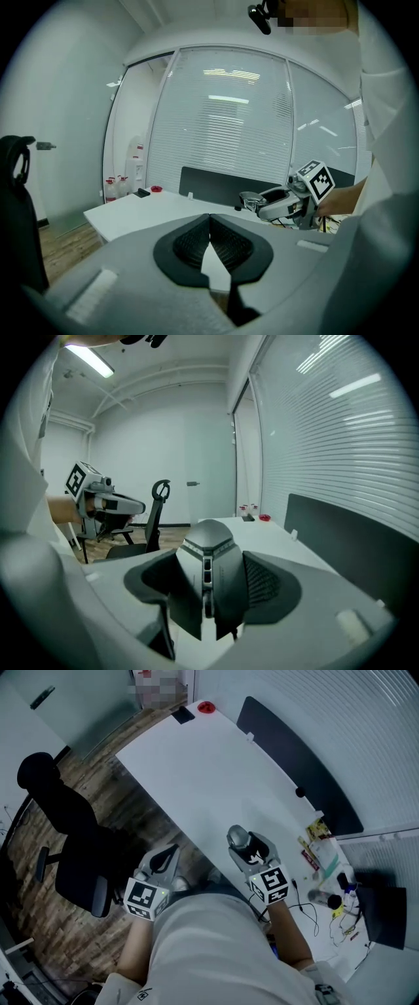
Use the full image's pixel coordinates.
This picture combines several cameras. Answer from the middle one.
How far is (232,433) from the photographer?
5.302ft

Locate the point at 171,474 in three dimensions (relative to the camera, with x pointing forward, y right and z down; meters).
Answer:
(1.800, -0.760, -0.534)

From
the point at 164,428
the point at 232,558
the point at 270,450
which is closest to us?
the point at 232,558

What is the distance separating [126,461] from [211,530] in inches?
103.25

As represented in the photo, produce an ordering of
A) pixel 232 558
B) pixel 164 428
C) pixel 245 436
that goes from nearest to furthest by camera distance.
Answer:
pixel 232 558
pixel 164 428
pixel 245 436

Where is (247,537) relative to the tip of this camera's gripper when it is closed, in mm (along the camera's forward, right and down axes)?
(444, 226, 162)

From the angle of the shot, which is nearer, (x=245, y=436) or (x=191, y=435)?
(x=191, y=435)

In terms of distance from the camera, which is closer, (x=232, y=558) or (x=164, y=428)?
(x=232, y=558)

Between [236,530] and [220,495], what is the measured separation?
124.2cm

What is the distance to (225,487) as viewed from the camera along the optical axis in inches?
71.60

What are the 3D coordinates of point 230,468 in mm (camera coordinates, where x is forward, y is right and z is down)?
(1752, 364, -619)

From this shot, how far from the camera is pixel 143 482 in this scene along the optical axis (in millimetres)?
1824

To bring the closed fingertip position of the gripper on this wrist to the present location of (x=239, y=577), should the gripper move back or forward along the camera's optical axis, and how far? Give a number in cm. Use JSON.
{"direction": "back", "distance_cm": 3.8}

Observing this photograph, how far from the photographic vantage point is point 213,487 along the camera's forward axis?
5.895 feet

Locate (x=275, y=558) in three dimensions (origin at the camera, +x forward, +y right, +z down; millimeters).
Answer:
(66, 53, 47)

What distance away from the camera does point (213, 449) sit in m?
1.65

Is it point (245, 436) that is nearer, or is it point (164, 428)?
point (164, 428)

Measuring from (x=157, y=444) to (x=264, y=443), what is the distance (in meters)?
1.87

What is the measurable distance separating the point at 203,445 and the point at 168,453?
0.70 m

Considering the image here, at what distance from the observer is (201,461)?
5.546 ft

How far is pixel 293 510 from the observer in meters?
0.48

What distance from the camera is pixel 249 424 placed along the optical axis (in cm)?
170.5

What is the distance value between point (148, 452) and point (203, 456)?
1127mm

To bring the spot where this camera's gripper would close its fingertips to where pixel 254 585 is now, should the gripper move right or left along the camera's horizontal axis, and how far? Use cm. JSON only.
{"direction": "right", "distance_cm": 4.4}

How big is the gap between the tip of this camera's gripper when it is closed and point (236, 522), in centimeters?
69.2

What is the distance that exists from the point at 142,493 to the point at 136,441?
114.9 centimetres

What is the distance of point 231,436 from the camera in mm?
1631
